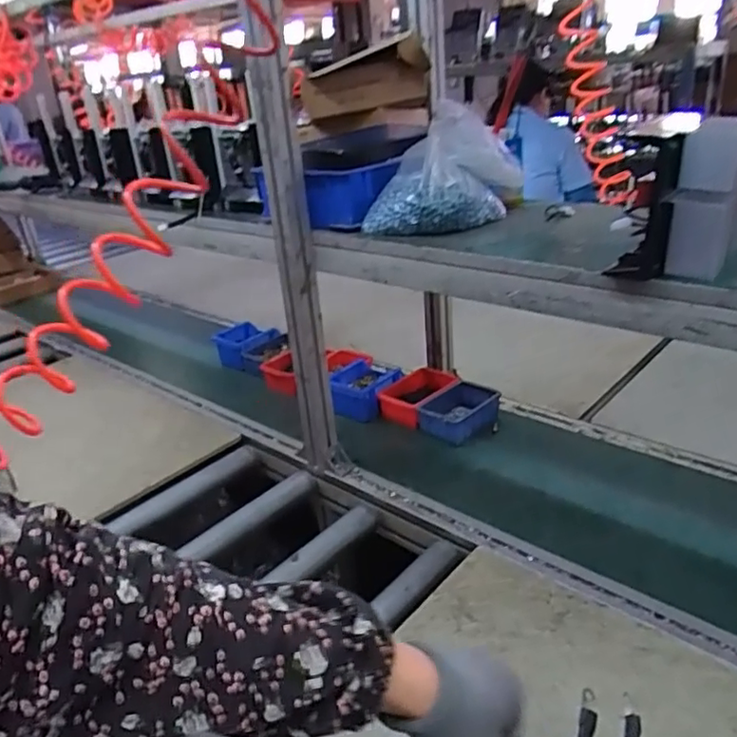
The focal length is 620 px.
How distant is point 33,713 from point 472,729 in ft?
0.80

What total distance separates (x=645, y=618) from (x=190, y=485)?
0.78 metres

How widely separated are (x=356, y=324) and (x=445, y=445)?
552 millimetres

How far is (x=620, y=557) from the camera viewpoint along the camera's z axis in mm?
807

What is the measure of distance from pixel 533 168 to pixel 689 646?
1.94m

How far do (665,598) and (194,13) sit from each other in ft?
5.33

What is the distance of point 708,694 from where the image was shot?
637 millimetres

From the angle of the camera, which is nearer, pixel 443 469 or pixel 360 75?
pixel 360 75

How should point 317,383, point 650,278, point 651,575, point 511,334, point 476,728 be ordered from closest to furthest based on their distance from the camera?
point 476,728
point 650,278
point 651,575
point 317,383
point 511,334

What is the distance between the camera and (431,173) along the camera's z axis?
825 mm

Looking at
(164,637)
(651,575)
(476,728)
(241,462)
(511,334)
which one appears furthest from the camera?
(511,334)

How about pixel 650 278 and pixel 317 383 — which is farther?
pixel 317 383

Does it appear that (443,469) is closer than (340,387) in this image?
Yes

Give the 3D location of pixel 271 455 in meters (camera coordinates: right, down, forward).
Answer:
(-0.182, 0.163, 1.169)

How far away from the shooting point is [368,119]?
3.002 feet

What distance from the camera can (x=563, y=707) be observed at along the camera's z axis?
2.121 ft

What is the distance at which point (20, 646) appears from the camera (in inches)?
10.90

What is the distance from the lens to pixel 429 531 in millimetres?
929

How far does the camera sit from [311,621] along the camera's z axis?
362 millimetres

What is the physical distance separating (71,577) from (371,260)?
623mm

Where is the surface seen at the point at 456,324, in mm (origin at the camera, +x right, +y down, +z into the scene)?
(232, -117, 1650)

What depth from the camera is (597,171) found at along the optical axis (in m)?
1.55

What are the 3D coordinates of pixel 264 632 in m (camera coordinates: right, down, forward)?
(-0.058, 0.146, 0.347)
